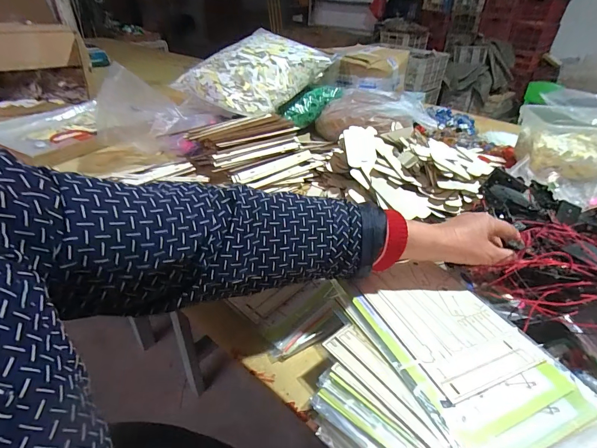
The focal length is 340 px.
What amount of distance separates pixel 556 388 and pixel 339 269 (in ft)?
0.748

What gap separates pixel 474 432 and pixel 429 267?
8.20 inches

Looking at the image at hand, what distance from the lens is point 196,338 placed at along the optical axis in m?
1.013

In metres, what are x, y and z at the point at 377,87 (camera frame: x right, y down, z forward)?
(0.248, -0.429, 1.056)

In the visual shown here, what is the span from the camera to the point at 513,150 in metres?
0.851

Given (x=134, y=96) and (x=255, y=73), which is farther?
(x=255, y=73)

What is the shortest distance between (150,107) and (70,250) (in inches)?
23.70

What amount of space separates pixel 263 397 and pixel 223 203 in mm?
917

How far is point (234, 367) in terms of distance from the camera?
1.081 m

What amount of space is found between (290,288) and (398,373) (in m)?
0.185

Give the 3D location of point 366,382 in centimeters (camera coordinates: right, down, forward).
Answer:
(6.5, 15.3, 32.4)

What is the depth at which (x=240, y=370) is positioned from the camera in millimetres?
1075

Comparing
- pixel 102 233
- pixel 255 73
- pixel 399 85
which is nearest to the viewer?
pixel 102 233

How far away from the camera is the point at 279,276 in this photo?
0.336m

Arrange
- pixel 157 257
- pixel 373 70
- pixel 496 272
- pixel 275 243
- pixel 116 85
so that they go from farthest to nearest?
1. pixel 373 70
2. pixel 116 85
3. pixel 496 272
4. pixel 275 243
5. pixel 157 257

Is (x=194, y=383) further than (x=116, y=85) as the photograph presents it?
Yes

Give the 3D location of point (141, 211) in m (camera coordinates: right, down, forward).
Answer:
(-0.121, -0.009, 0.259)

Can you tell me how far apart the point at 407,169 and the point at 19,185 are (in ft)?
1.894

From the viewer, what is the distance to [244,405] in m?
1.040

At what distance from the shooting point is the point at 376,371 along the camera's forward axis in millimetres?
329

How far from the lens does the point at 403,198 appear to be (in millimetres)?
617

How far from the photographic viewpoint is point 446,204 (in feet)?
1.921

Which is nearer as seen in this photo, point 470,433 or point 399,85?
point 470,433
